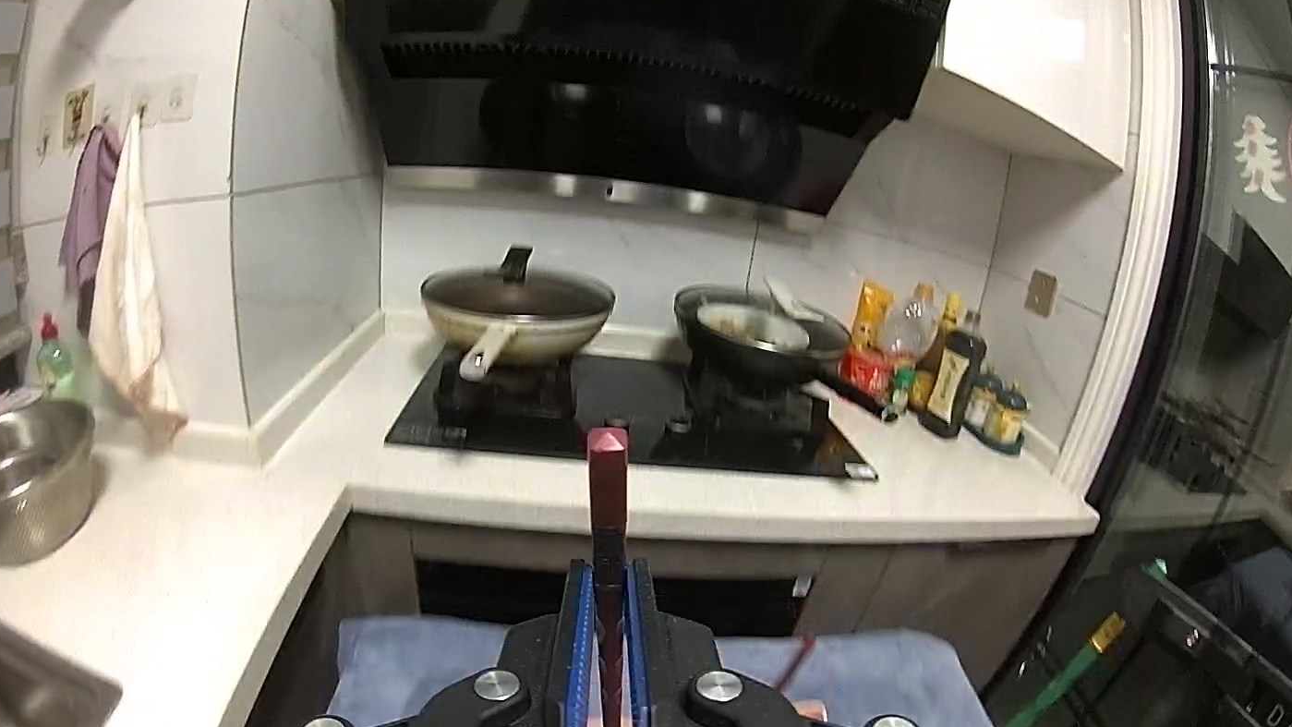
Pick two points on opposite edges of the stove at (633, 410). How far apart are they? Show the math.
True span ≈ 72.1 cm
Edge pixels: (411, 394), (835, 426)
Span in the image = √((835 - 411)² + (426 - 394)²) = 425 px
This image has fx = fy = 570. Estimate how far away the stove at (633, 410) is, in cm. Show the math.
Depth = focal length · true span / span in the image = 570 · 72.1 / 425 = 96.7 cm
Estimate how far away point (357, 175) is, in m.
0.891
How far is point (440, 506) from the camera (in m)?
0.685
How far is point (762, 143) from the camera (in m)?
0.910
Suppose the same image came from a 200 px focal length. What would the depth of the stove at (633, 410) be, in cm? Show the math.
Depth = focal length · true span / span in the image = 200 · 72.1 / 425 = 33.9 cm
